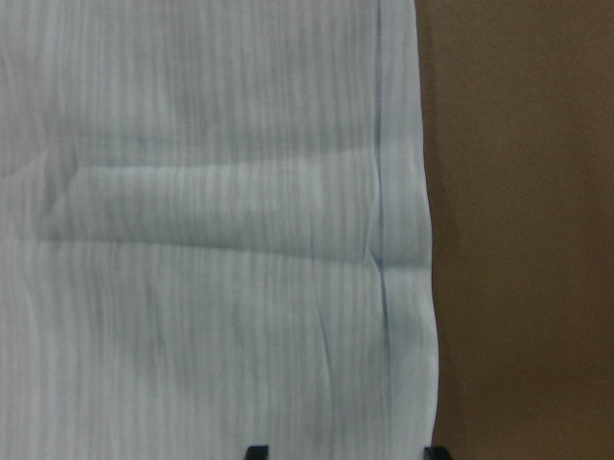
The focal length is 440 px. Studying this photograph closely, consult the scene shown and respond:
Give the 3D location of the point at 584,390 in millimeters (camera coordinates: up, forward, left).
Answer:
(-59, 159, -100)

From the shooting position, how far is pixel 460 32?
163mm

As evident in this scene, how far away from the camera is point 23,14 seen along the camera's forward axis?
0.535 ft

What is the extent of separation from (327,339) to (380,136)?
76 mm

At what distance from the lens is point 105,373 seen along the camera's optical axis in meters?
0.16

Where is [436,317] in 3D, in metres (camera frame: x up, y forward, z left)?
(-0.032, 0.161, -0.047)

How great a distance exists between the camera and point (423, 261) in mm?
161

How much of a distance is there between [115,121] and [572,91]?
168mm

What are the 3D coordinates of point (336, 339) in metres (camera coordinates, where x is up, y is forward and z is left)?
(-0.040, 0.161, -0.010)

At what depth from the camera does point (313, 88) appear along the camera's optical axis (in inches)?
6.40

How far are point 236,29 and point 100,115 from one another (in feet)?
0.20

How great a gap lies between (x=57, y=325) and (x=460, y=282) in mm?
148

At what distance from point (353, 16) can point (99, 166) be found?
0.11 metres

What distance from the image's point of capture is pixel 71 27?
164mm

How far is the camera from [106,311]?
0.535 feet

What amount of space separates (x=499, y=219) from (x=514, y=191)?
0.01 metres

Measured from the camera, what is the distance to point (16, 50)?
16.3cm

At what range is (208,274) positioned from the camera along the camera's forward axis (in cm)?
16.2
